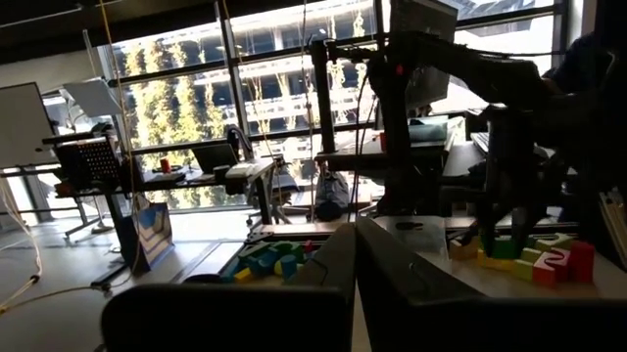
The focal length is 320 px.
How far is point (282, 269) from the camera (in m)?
0.602
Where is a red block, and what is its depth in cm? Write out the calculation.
Location: (582, 249)
Edge pixels: (579, 282), (582, 242)
Size in the image = √((582 − 579)² + (282 − 242)²) = 40 px
Actual size ≈ 6.6 cm
Depth = focal length × actual size / size in the image = 320 × 6.6 / 40 = 52.8 cm
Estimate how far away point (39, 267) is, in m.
2.934
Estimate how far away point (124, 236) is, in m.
2.638
